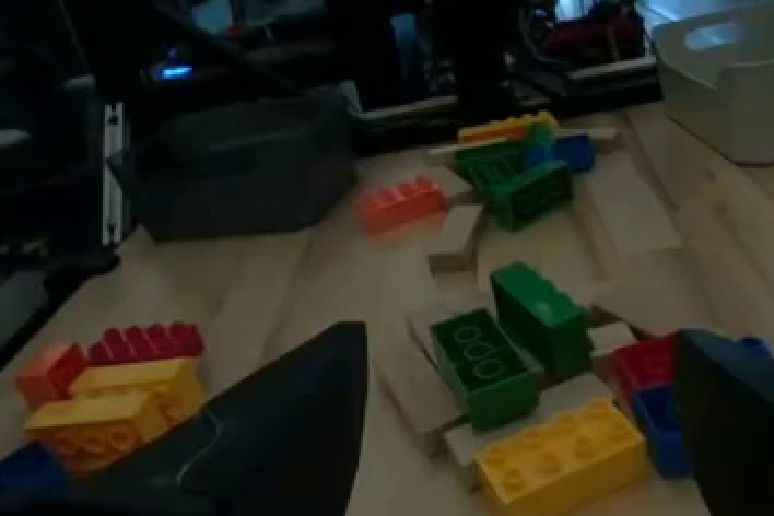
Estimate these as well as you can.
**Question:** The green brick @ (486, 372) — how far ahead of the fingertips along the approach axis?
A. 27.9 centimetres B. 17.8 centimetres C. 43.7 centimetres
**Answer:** B

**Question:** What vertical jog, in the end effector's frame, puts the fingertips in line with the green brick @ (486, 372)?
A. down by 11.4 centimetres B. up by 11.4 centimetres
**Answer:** A

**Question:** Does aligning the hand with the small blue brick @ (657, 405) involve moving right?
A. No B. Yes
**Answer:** B

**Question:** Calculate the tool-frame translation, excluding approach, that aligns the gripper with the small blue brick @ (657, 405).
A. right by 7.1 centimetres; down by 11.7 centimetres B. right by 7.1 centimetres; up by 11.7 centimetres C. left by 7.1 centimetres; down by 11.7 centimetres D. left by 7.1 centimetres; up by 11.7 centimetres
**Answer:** A

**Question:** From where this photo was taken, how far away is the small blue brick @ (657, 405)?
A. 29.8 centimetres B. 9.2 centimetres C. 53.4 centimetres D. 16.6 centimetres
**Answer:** A

